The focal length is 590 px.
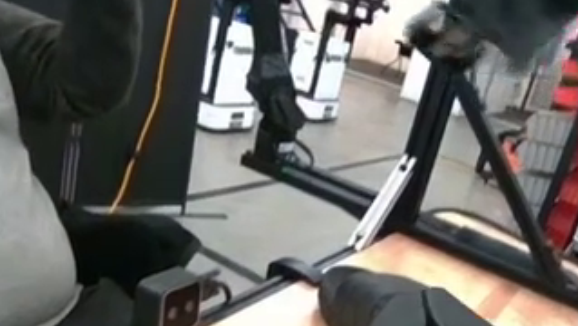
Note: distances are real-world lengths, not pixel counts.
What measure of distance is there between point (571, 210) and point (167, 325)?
220.9 cm

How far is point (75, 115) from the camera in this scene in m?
0.75

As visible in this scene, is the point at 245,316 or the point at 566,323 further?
the point at 566,323

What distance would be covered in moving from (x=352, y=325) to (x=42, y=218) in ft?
1.32

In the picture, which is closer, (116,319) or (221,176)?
(116,319)

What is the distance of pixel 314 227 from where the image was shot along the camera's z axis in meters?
2.76

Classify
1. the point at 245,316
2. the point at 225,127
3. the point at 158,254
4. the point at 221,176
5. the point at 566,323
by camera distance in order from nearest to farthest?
the point at 245,316 → the point at 566,323 → the point at 158,254 → the point at 221,176 → the point at 225,127

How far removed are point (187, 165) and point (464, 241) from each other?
6.352 ft

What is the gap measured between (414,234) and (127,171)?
178.3 centimetres

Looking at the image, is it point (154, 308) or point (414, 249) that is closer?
point (154, 308)

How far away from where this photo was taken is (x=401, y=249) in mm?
723

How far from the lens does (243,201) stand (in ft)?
9.57

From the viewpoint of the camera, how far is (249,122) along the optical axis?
148.12 inches

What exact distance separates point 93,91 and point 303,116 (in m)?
0.31

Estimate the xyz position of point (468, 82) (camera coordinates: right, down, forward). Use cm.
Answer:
(22.2, -9.9, 71.1)

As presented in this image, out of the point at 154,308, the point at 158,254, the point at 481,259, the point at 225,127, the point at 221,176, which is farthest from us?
the point at 225,127

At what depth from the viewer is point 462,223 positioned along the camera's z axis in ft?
2.68

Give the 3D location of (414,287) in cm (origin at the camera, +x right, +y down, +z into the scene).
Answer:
(10.7, 10.6, 48.5)

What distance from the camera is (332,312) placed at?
1.659ft

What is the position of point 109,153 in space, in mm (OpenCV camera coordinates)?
(-658, -31, 2292)

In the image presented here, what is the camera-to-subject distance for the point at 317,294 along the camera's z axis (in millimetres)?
569

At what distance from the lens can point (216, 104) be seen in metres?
3.62

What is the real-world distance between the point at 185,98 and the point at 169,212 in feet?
1.62
